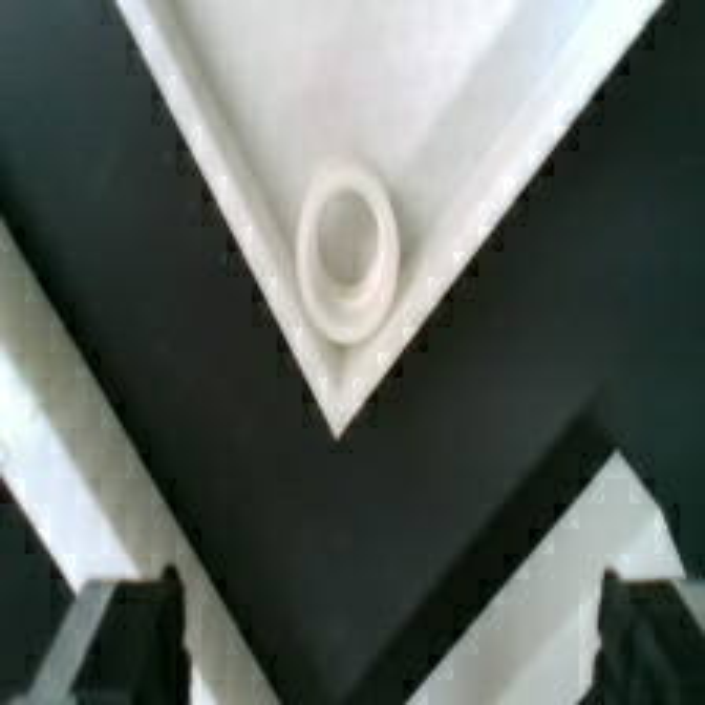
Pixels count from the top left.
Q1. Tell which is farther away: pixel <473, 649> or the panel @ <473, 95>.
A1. pixel <473, 649>

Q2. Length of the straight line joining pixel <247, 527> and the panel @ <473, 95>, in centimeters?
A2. approx. 12.7 centimeters

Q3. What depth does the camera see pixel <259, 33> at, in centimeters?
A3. approx. 16.8 centimeters

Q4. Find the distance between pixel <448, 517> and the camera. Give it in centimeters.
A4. approx. 20.4 centimeters

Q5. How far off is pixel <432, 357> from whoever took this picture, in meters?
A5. approx. 0.193 meters

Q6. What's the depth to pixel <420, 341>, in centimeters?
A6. approx. 19.1 centimeters

